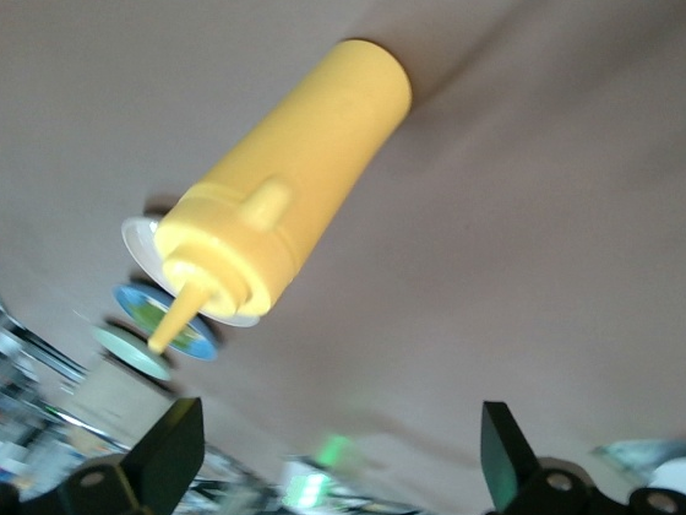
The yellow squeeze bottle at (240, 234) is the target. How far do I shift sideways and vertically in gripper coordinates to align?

left 4.4 cm; up 5.8 cm

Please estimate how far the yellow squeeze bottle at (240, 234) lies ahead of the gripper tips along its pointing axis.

~3.4 cm

